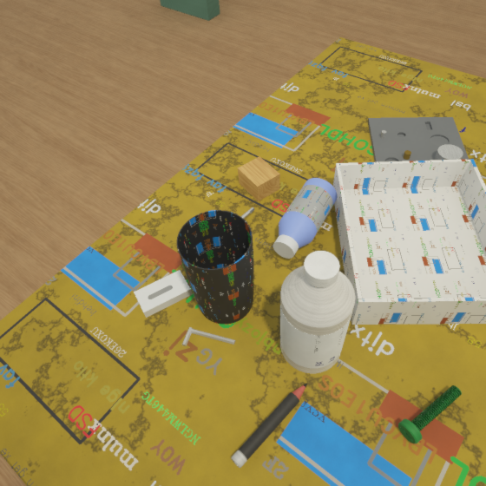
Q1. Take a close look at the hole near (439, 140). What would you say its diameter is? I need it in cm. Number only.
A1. 2.9

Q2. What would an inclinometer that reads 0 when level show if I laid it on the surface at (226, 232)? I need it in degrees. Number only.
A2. 89

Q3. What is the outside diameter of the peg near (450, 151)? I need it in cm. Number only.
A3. 3.5

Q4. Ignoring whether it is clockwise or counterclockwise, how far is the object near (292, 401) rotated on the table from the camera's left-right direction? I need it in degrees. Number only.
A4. 45

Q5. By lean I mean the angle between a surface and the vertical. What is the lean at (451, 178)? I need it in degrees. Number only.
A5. 0

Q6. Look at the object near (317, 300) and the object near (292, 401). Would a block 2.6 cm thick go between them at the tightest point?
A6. no

